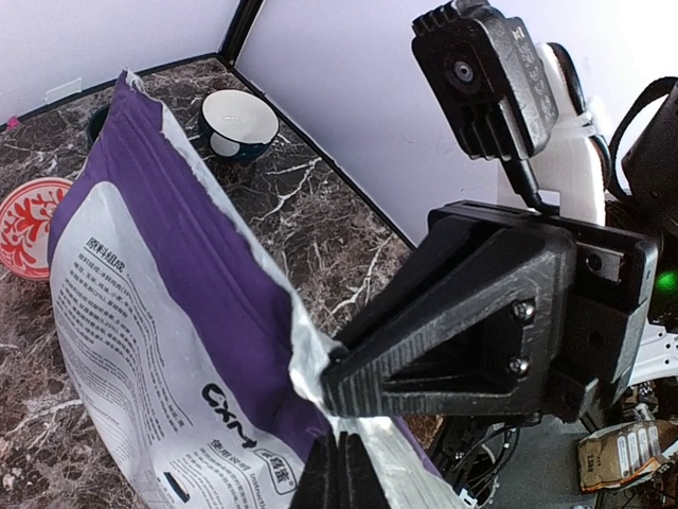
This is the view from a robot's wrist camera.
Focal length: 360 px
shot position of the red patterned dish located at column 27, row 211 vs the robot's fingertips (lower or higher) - higher
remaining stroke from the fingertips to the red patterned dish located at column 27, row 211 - 0.22 m
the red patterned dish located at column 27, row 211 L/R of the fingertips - left
